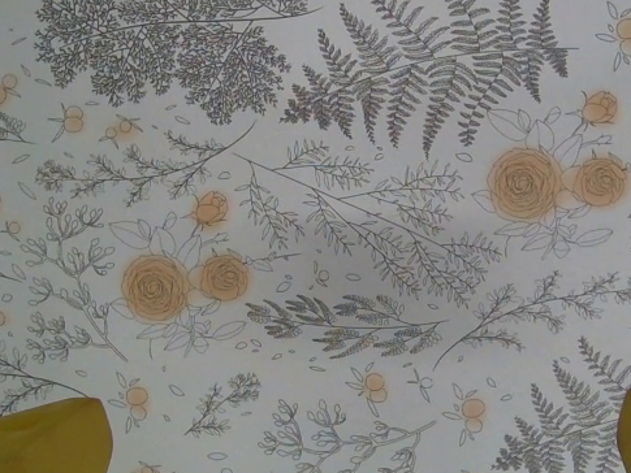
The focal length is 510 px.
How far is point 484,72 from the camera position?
10.58 inches

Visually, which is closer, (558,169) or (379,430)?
(558,169)

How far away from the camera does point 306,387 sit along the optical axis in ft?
0.960

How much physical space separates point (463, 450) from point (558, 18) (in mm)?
246

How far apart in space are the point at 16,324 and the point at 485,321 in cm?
27.4

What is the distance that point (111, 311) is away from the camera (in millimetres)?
303

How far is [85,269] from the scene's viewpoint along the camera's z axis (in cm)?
30.3

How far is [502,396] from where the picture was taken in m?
0.280

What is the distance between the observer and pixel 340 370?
0.290m

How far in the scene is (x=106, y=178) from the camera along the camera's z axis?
0.297m

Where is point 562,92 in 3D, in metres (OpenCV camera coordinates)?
(0.134, -0.078, 0.265)

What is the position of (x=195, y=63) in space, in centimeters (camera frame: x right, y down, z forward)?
(-6.6, -9.7, 28.7)

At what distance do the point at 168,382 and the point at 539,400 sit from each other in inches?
8.40

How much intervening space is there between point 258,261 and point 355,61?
124 mm

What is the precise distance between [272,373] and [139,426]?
8.7 centimetres

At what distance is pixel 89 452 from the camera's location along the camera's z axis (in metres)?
0.093

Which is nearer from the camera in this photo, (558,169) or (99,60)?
(558,169)

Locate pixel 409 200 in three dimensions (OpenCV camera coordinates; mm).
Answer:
(52, -20, 278)

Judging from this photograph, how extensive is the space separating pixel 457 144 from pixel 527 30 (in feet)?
0.236

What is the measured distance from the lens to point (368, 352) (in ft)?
0.941
